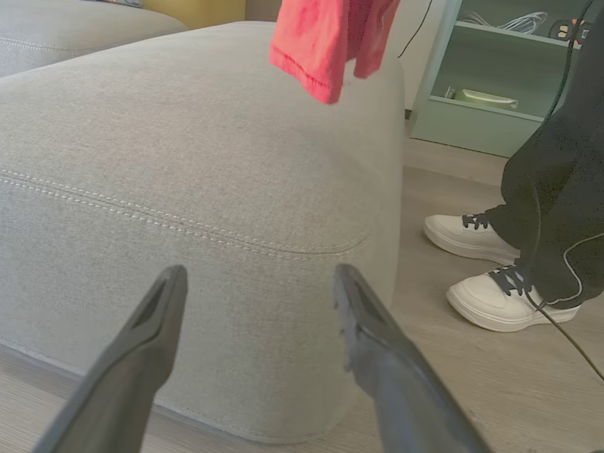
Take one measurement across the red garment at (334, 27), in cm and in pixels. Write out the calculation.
Physical span ≈ 8.6 cm
Edge pixels: (279, 15), (386, 39)
Span in pixels = √((386 - 279)² + (39 - 15)²) = 110 px
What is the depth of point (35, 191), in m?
0.31
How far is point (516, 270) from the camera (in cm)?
72.6
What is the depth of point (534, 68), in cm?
136.0
